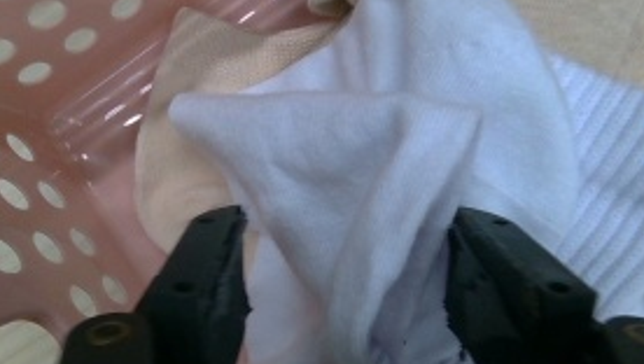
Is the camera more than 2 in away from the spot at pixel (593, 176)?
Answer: Yes
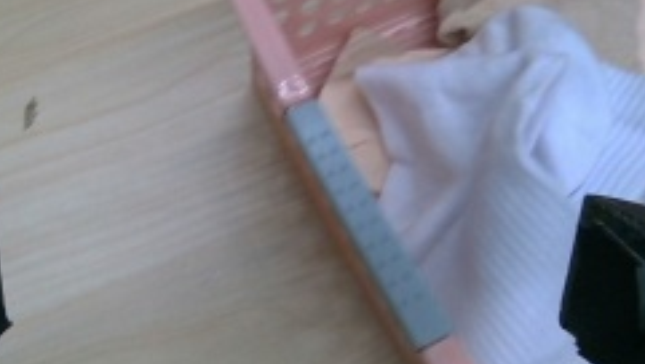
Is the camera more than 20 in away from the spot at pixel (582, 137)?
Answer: No
